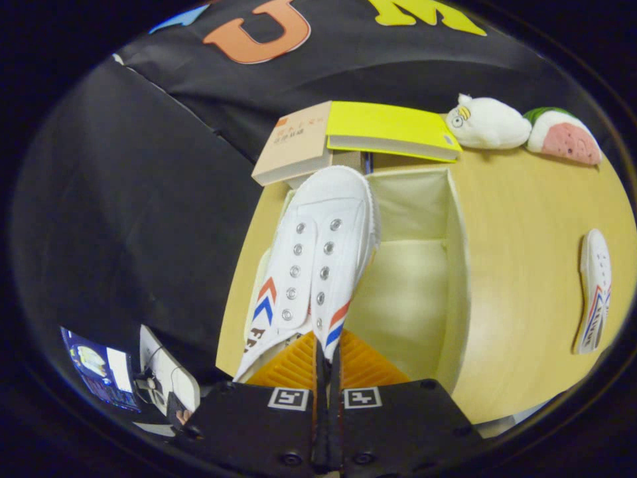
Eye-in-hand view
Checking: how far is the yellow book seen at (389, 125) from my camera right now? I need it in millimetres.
I'd say 342 mm.
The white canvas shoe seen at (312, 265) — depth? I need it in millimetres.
That's 131 mm.
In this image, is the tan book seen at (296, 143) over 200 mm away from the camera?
yes
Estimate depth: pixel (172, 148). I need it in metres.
Depth: 0.548 m.
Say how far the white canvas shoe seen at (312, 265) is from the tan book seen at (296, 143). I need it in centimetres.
roughly 36.2 cm
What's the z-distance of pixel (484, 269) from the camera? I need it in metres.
Close to 0.249 m.
